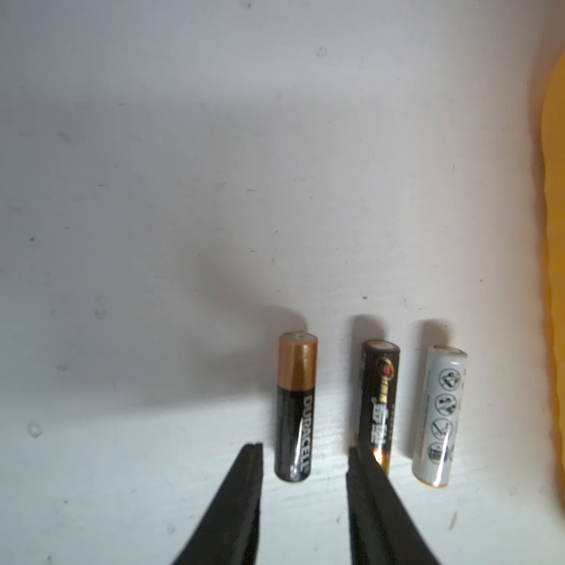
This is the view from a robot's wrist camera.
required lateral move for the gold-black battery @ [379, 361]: Right
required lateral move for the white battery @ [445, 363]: Right
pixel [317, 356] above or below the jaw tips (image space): Above
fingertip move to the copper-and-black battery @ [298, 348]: Left: 0.3 cm, up: 1.9 cm, forward: 2.4 cm
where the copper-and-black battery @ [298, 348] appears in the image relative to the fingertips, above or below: Above
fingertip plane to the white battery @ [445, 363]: 2.8 cm
